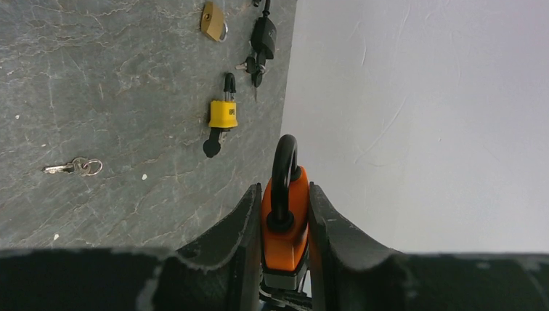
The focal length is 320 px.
[request] Say the depth of the point at x=250, y=83. (Unit: m)
[reply] 0.544 metres.
[request] Need depth of the point at x=261, y=78 from the camera. (Unit: m)
[reply] 0.555 metres.
[request] From the camera, how far is the point at x=447, y=277? (Unit: m)
[reply] 0.031 metres.
[request] Tell me how far into the scene the point at x=462, y=171 sits, measured from the camera. (Unit: m)
[reply] 0.696 metres.
[request] Can you measure the point at x=462, y=171 to the point at x=261, y=78? (Unit: m)
[reply] 0.506 metres.
